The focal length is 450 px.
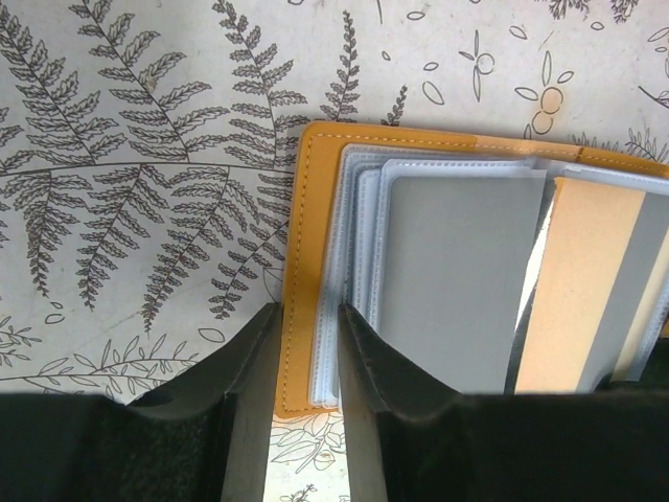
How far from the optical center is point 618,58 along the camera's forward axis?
0.165 metres

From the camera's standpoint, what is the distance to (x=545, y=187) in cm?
14.9

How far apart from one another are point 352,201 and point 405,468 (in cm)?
9.8

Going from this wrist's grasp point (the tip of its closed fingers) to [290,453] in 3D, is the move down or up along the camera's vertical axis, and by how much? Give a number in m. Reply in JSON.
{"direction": "down", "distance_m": 0.057}

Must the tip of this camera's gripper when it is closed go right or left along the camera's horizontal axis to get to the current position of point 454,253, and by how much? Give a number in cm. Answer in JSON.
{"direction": "right", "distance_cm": 4.8}

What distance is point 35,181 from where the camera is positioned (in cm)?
11.4

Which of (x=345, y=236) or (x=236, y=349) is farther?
(x=345, y=236)

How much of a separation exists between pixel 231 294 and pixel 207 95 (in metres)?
0.060

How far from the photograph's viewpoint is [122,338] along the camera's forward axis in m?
0.135

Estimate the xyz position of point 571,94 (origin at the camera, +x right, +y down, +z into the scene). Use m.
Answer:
(0.084, -0.056, 0.163)

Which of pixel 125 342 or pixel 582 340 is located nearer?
pixel 125 342

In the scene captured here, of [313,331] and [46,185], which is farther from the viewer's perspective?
[313,331]

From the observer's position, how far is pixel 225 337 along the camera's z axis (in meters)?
0.146

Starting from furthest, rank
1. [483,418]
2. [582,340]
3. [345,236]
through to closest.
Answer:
[582,340] → [345,236] → [483,418]

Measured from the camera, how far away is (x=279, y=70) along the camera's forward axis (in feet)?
0.416

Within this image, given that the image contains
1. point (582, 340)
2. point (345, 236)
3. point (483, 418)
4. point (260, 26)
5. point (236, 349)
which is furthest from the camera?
point (582, 340)

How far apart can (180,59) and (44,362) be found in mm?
96

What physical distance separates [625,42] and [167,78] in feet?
0.519

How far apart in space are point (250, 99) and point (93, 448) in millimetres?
111

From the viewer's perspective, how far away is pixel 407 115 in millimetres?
144

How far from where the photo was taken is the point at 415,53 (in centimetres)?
13.9

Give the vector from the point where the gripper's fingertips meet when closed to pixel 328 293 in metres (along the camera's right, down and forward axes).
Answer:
(0.006, -0.006, 0.000)

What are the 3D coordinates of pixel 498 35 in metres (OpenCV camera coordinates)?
(0.052, -0.069, 0.146)

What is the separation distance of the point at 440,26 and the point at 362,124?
39 millimetres

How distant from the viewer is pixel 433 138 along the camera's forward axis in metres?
0.146

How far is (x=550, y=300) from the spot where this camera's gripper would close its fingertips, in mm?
84

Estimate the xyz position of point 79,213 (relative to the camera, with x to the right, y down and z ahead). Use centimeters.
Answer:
(-7.0, -1.0, 12.0)
